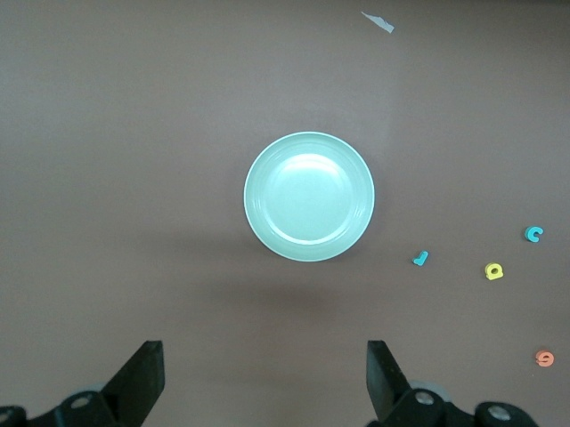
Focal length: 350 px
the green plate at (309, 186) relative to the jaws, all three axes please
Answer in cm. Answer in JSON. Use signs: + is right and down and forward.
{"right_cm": 4.3, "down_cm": -7.7, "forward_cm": 38.3}

